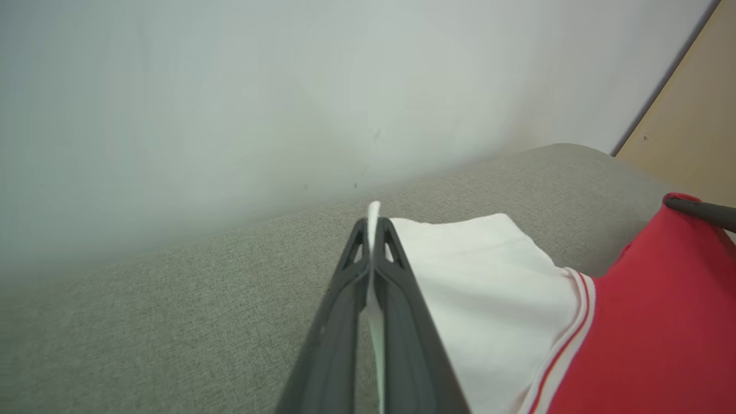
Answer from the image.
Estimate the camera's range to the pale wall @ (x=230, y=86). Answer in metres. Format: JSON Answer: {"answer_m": 0.294}
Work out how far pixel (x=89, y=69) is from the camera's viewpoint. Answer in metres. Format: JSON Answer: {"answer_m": 0.225}
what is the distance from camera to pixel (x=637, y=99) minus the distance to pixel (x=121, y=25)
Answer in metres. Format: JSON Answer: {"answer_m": 0.567}
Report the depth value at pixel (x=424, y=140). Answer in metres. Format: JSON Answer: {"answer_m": 0.504}
